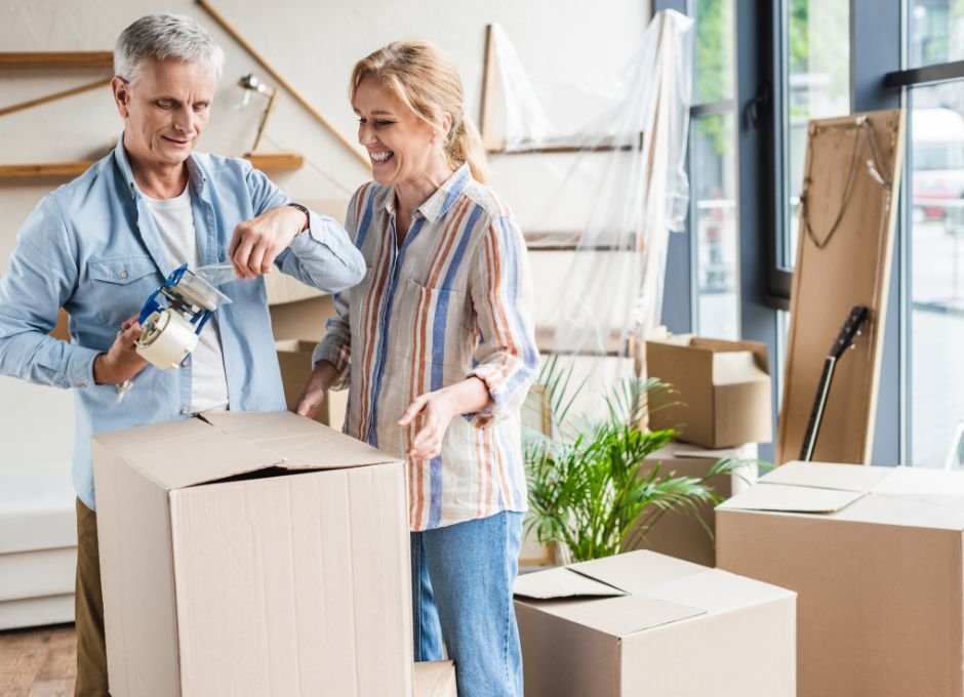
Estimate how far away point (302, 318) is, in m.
4.09
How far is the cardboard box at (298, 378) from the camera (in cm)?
318.4
